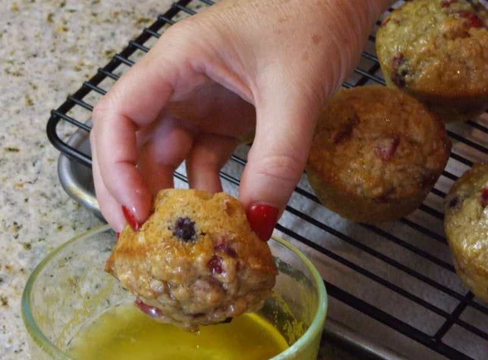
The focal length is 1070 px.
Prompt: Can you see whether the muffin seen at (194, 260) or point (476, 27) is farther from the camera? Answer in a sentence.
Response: Of the pair the muffin seen at (194, 260) and point (476, 27), the one farther out is point (476, 27).

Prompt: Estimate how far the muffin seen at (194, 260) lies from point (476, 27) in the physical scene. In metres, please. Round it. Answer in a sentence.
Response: Taking depth into account, point (476, 27) and the muffin seen at (194, 260) are 0.26 m apart.

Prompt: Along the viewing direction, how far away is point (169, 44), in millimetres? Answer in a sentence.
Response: The camera is separated from point (169, 44) by 490 mm.

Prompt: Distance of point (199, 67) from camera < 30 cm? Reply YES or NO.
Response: NO

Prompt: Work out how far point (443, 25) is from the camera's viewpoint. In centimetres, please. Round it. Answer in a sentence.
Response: Point (443, 25) lies at roughly 60 cm from the camera.

